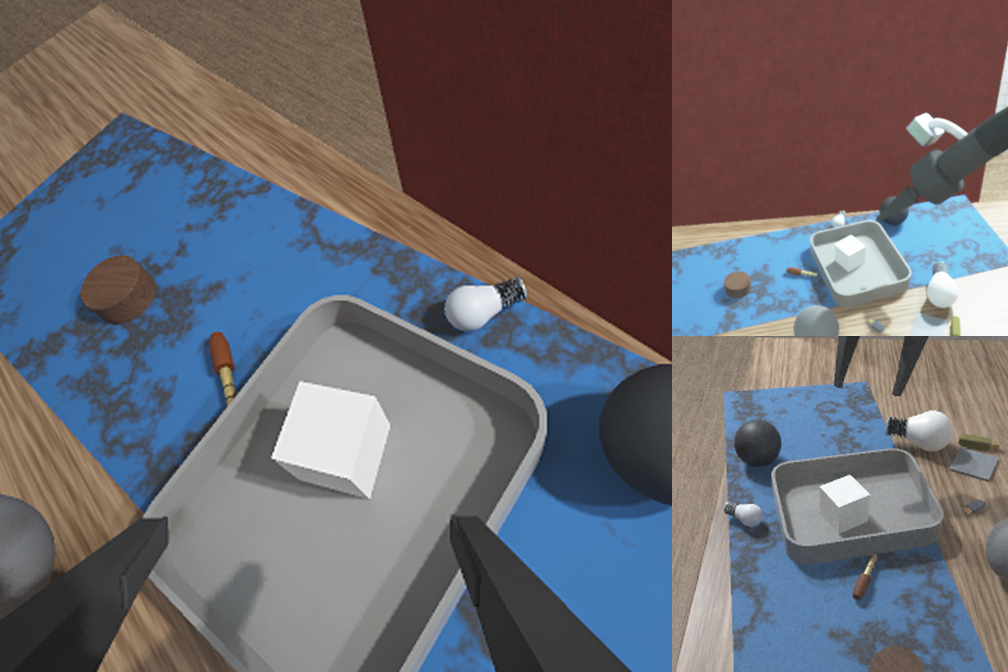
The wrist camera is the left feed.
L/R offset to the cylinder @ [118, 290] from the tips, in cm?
14 cm left

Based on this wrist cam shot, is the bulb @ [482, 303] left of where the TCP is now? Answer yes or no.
No

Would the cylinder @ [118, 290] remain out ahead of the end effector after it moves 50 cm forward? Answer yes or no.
No

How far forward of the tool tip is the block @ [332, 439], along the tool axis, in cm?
10 cm

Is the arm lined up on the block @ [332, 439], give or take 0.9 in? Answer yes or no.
Yes

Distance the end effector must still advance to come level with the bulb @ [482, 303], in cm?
14 cm

